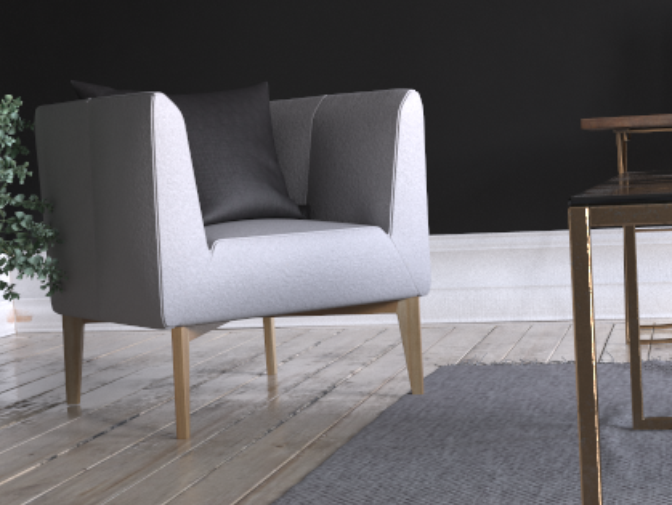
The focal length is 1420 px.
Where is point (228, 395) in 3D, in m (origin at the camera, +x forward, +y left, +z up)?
(3.89, 0.29, -0.39)

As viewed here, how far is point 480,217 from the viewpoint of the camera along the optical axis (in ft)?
17.2

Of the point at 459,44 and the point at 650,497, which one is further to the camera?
the point at 459,44

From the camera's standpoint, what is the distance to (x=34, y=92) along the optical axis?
18.5ft

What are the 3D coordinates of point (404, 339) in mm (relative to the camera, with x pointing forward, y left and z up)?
(3690, -179, -223)

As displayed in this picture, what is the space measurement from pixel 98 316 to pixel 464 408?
0.93m

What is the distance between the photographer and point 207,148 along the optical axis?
3.64 metres

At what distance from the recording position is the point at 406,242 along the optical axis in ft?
12.0

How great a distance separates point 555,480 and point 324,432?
2.55ft

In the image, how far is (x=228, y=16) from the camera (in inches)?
213

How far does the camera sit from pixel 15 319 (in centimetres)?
568

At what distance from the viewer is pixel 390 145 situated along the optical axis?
364 cm

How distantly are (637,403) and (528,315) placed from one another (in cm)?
212

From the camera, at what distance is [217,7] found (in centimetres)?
542

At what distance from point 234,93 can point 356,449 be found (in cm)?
122

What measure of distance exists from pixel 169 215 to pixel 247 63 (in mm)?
2253

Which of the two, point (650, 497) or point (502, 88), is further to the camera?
point (502, 88)

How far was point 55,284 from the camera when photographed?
3696 mm

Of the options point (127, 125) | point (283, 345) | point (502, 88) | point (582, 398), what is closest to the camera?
point (582, 398)

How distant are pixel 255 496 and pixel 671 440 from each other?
2.91 feet

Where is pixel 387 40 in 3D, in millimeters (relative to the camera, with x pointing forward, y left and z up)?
(5274, -192, 791)

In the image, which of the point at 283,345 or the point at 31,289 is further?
the point at 31,289

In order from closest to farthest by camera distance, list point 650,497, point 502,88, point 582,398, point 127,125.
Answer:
point 582,398, point 650,497, point 127,125, point 502,88
